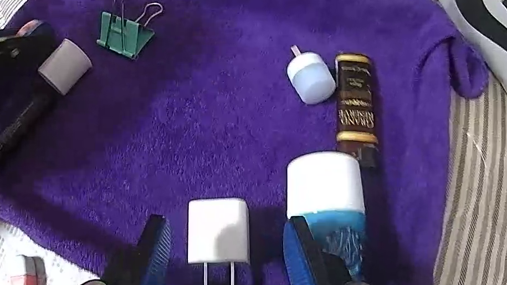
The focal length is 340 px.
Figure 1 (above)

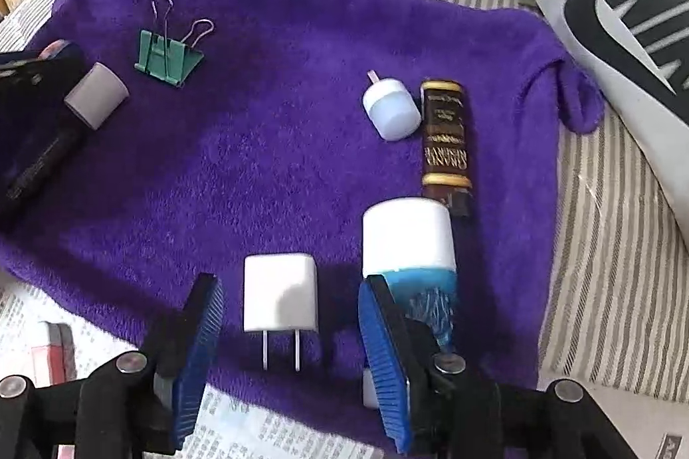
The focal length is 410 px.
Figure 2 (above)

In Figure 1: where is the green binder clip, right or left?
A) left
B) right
A
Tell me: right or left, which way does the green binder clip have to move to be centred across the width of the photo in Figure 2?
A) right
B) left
A
